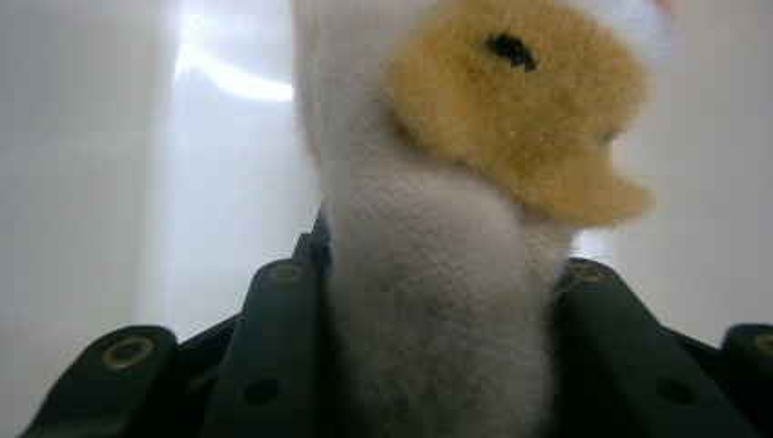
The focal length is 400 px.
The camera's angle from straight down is 10°.
